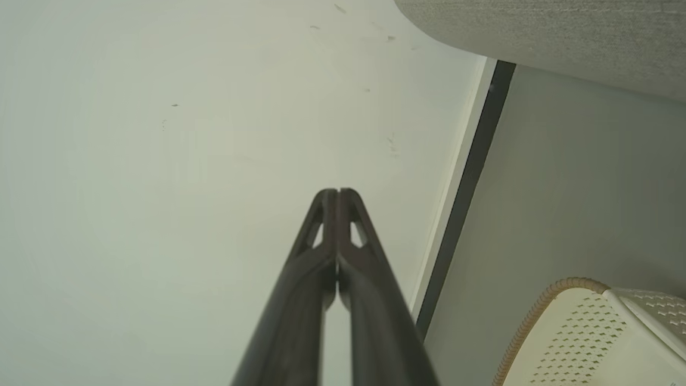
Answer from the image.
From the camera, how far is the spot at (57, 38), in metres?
around 0.526 m

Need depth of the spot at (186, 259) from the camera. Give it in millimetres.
around 740 mm

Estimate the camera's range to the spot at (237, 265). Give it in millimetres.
around 766 mm

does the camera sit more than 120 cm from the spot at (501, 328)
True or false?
false

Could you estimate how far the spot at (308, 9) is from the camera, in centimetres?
around 56.9 cm

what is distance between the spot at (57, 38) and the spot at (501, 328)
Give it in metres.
around 0.885 m

